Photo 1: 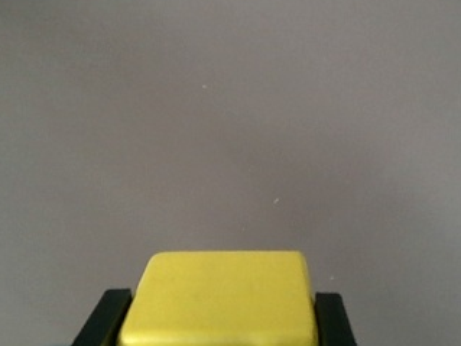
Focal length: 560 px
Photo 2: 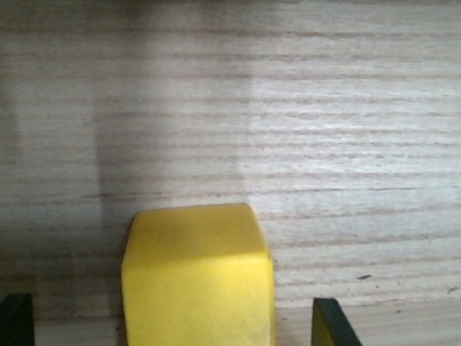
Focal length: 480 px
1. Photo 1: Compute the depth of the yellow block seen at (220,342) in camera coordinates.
13.9 centimeters
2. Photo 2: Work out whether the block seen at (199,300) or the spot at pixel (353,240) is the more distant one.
the spot at pixel (353,240)
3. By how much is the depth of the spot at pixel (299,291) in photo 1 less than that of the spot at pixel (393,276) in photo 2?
5.8 centimeters
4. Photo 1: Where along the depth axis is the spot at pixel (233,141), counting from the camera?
53.8 centimeters
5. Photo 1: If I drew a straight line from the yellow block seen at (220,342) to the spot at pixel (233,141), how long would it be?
40.6 centimeters
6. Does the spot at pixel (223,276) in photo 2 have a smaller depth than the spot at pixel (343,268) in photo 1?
yes
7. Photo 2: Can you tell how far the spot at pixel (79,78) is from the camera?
17.8 centimeters
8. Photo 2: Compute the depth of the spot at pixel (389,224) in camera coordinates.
20.9 centimeters
